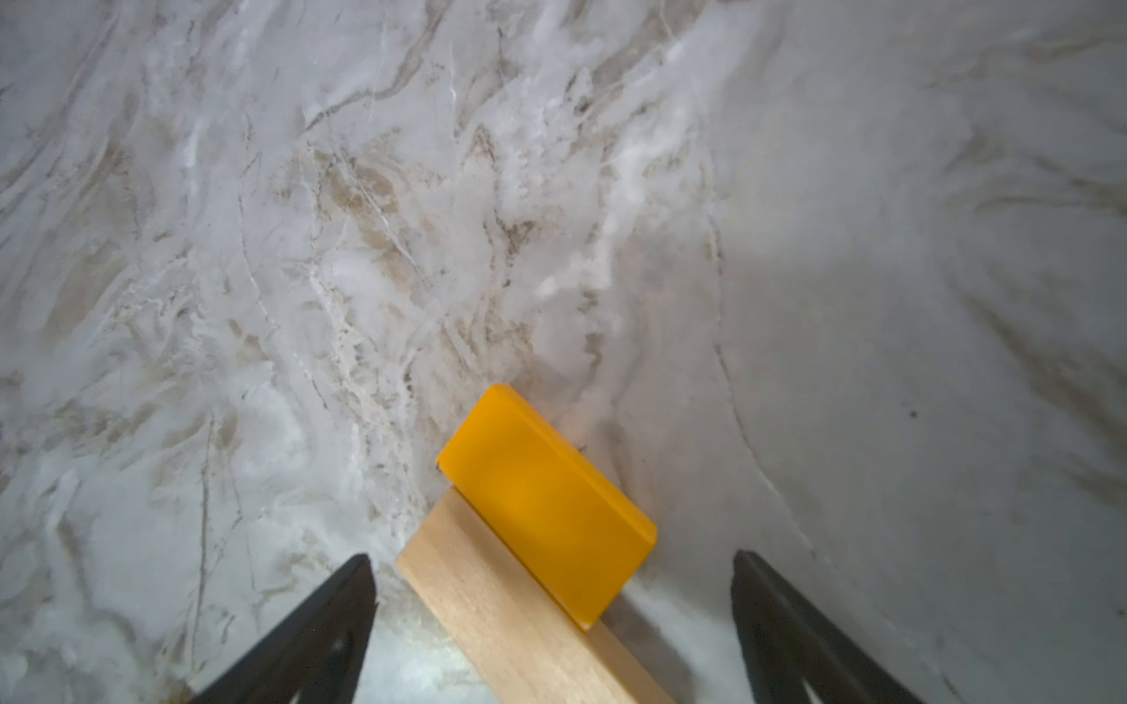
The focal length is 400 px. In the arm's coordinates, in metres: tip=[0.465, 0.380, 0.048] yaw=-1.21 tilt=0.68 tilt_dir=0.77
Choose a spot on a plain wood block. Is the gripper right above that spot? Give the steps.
Plain wood block: at (518, 609)
Spot straight below the gripper: (565, 565)
Gap right in the picture ≈ -0.013 m
Gap up in the picture ≈ -0.012 m
Picture right, in the arm's axes = (cos(yaw), sin(yaw)) = (cos(-1.21), sin(-1.21)) = (0.353, -0.936)
Picture up, in the arm's axes = (-sin(yaw), cos(yaw)) = (0.936, 0.353)
Move = gap right · picture right + gap up · picture up = -0.013 · (0.353, -0.936) + (-0.012) · (0.936, 0.353) = (-0.016, 0.008) m
New position = tip + move = (0.465, 0.380) + (-0.016, 0.008) = (0.449, 0.388) m
Distance to move = √((-0.016)² + 0.008²) = 0.018 m
Lined up (within 0.02 m)? 0.018 < 0.02, so yes
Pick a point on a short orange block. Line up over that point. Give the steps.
Short orange block: at (543, 506)
Spot straight below the gripper: (565, 565)
Gap right in the picture ≈ -0.006 m
Gap up in the picture ≈ 0.013 m
Picture right, in the arm's axes = (cos(yaw), sin(yaw)) = (cos(-1.21), sin(-1.21)) = (0.353, -0.936)
Picture up, in the arm's axes = (-sin(yaw), cos(yaw)) = (0.936, 0.353)
Move = gap right · picture right + gap up · picture up = -0.006 · (0.353, -0.936) + 0.013 · (0.936, 0.353) = (0.010, 0.010) m
New position = tip + move = (0.465, 0.380) + (0.010, 0.010) = (0.475, 0.390) m
Distance to move = √(0.010² + 0.010²) = 0.014 m
Lined up before moving (within 0.02 m)? 0.014 < 0.02, so yes
